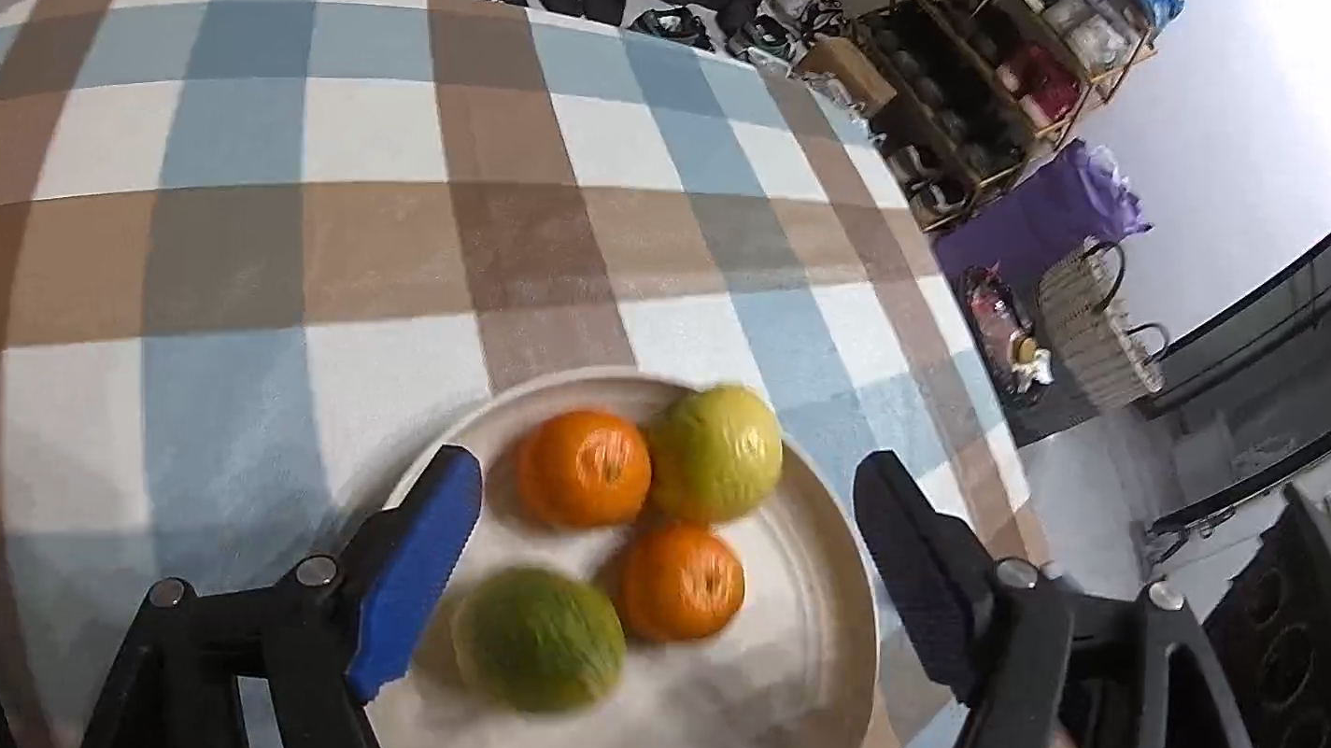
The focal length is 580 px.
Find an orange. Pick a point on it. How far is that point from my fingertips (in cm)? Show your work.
Where the fingertips would meet: at (665, 449), depth ≈ 13.1 cm
Orange: at (585, 466), depth ≈ 16.3 cm
Ahead = object depth - fingertip depth = 16.3 - 13.1 = 3.2 cm
Right of the fingertips ≈ -2.4 cm
Down from the fingertips ≈ 1.4 cm
Straight-line distance = sqrt(ahead^2 + right^2 + down^2) = sqrt(3.2^2 + (-2.4)^2 + 1.4^2) = 4.2 cm
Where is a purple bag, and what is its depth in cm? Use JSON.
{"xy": [1078, 196], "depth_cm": 107.2}
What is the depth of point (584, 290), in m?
0.243
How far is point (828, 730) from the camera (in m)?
0.176
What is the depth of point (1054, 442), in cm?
141.4
